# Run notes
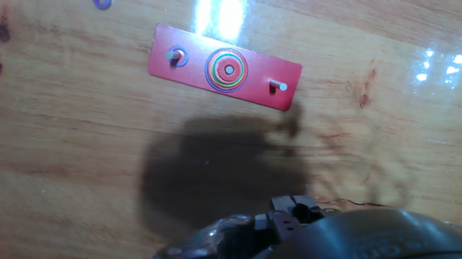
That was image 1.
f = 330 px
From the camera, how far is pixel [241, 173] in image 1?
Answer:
430 mm
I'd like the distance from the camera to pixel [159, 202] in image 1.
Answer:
430 mm
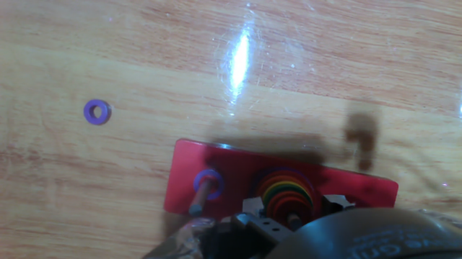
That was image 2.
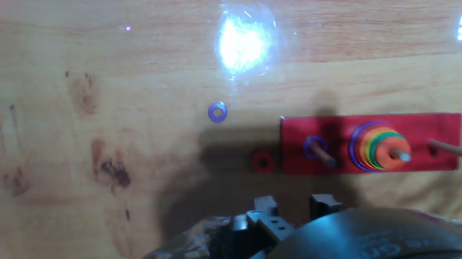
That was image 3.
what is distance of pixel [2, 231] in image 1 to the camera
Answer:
423 mm
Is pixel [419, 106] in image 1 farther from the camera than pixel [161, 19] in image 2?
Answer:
Yep
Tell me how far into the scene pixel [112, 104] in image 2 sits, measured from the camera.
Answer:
264 mm
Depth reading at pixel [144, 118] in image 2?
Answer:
265 mm
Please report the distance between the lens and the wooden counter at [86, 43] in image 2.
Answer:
260 mm
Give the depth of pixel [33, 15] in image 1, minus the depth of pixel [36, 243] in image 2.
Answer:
100 mm
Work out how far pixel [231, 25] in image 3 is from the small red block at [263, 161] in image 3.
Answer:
140 mm
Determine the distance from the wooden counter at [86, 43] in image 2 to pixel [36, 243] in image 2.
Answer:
172 mm
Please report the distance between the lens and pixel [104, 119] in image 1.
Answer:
403 mm
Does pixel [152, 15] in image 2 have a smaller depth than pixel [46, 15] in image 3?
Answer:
Yep
